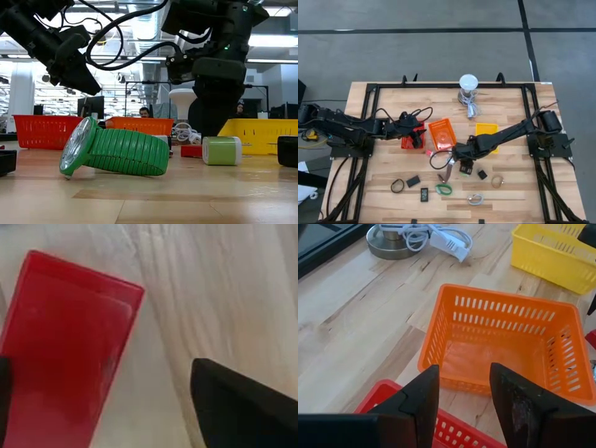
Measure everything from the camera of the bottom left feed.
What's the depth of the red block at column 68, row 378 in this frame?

Approximately 10.9 cm

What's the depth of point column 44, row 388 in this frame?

Approximately 10.8 cm

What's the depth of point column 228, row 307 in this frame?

Approximately 13.2 cm

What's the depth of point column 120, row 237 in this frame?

Approximately 12.1 cm

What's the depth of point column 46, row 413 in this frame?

Approximately 11.0 cm

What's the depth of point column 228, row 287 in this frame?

Approximately 13.1 cm

